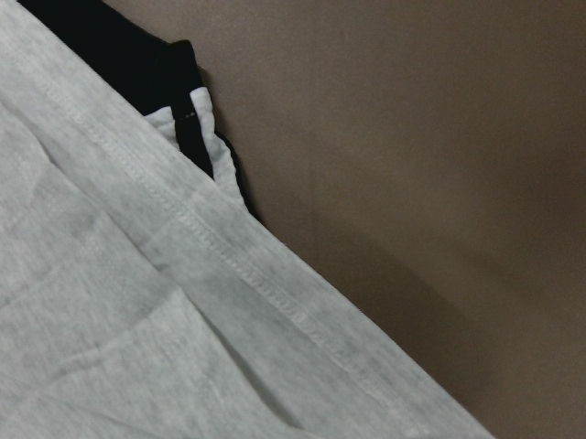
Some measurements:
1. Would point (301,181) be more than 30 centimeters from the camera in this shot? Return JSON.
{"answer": false}
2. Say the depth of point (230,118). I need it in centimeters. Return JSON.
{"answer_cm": 17.6}
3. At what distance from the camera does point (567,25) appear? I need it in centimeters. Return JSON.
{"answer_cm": 16.6}
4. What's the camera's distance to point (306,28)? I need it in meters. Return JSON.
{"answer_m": 0.174}
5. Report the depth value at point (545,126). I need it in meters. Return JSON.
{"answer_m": 0.164}
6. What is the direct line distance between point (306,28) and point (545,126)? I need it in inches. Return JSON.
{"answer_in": 4.0}
